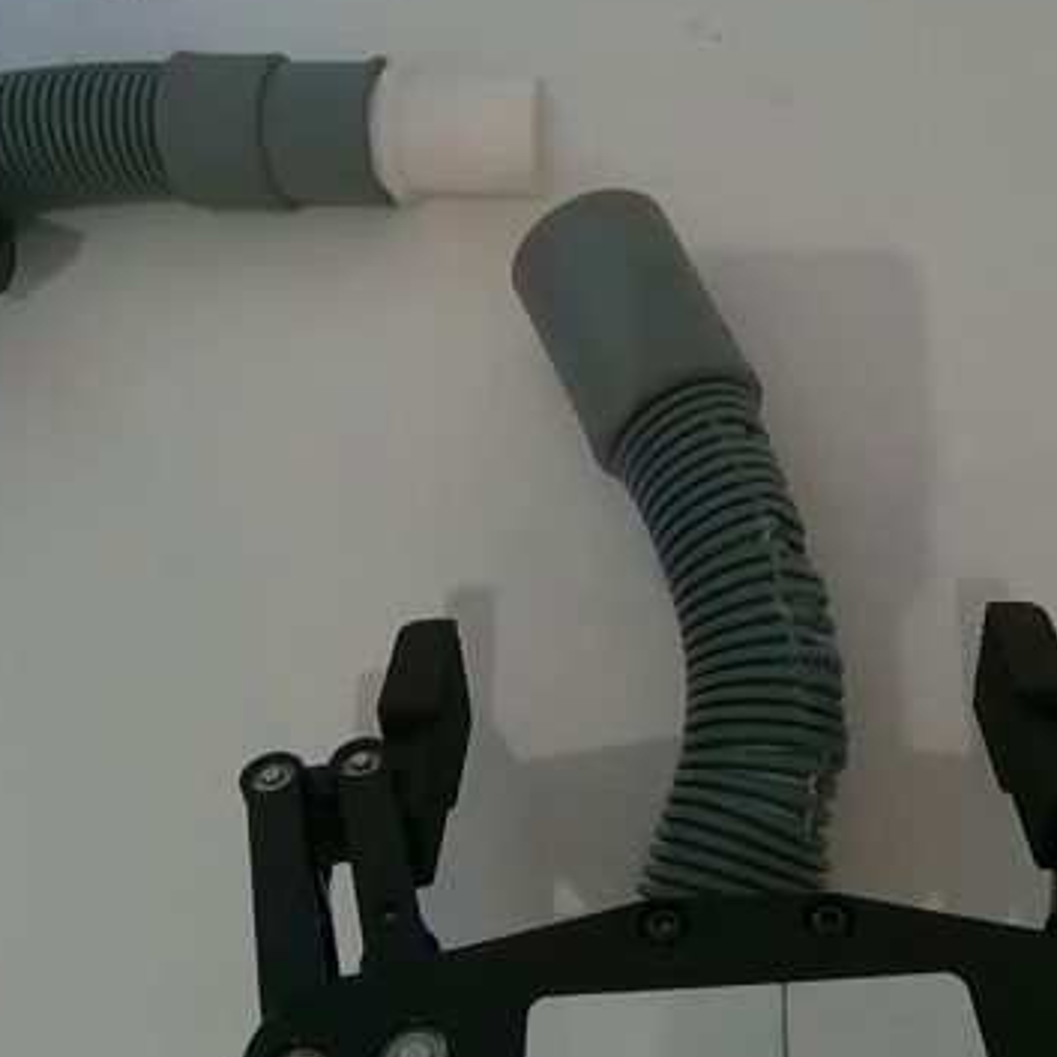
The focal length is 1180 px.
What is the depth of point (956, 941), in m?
0.11
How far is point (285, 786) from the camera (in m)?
0.15
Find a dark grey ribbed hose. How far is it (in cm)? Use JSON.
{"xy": [657, 378], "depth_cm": 16.1}
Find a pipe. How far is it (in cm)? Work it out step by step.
Pixel: (232, 133)
Endpoints: (174, 58), (176, 199)
Span in pixels = √((176 - 174)² + (199 - 58)²) = 141 px
Physical span ≈ 2.3 cm
Distance = focal length · physical span / span in pixels = 1180 · 2.3 / 141 = 19.2 cm
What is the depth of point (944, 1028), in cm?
10.5
